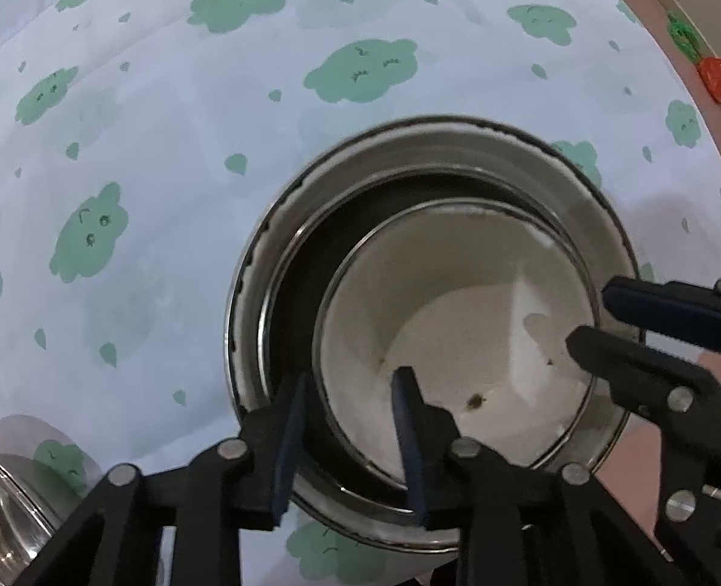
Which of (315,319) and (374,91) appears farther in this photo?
(374,91)

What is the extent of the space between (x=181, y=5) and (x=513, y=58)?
0.763 feet

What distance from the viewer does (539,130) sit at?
0.626 feet

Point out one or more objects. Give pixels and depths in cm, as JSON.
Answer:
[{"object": "desk", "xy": [147, 145], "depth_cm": 17.4}, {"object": "steel bowl", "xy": [455, 332], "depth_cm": 16.5}, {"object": "wider bowl", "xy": [268, 260], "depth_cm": 11.6}]

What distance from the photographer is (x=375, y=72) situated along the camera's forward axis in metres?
0.186

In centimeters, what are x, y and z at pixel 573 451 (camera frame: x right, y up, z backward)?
(8.9, -6.6, -12.5)

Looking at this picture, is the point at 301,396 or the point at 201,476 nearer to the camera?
the point at 201,476

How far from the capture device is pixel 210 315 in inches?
6.82

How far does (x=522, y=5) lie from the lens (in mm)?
197

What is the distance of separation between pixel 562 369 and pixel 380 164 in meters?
0.110

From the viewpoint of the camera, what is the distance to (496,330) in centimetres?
16.2

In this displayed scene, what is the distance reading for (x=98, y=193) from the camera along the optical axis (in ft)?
0.561

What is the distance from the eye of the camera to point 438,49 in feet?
0.622

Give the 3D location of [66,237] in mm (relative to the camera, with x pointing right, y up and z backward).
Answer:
(-177, 33, -168)

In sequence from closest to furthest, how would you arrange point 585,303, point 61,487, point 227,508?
1. point 227,508
2. point 585,303
3. point 61,487

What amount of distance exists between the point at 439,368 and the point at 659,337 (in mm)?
163

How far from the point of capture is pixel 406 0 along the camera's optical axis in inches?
7.49

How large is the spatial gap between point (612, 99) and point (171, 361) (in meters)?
0.337
